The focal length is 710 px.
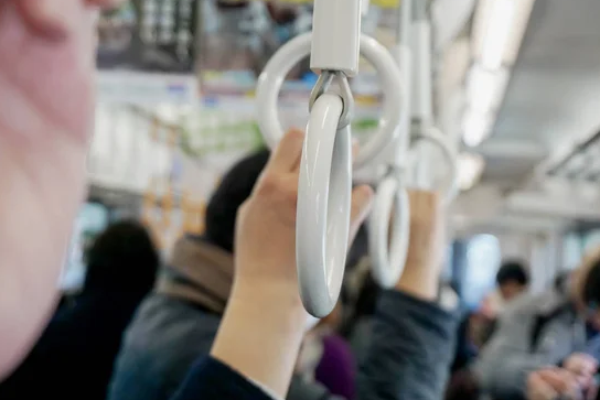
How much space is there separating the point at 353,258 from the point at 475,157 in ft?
19.6

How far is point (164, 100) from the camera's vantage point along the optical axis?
87.1 inches

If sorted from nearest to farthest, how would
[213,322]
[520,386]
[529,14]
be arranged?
[213,322]
[520,386]
[529,14]

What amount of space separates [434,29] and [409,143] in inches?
18.4

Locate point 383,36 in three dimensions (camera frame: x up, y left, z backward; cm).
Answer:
(32, -16, -139)

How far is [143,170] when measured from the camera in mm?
4610

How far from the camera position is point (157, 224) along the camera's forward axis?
14.1 ft

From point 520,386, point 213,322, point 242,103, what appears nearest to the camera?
point 213,322

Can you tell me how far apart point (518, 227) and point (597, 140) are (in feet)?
23.4

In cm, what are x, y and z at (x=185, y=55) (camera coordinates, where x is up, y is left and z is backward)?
(45, 36, -220)

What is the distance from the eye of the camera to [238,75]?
2.18 m

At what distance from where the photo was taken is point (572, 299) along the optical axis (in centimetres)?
285

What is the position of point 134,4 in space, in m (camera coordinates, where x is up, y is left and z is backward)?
(0.62, 0.52, -2.22)

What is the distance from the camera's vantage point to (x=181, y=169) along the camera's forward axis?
4601 millimetres

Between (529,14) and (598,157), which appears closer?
(529,14)

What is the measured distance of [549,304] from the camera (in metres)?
3.03

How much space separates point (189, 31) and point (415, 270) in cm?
157

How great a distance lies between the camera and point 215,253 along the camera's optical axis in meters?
0.93

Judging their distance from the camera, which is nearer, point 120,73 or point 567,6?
point 120,73

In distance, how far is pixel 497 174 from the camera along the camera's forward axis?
9664 mm

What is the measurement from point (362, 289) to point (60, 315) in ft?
2.93

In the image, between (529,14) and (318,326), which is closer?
(318,326)

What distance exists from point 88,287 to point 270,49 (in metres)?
0.85
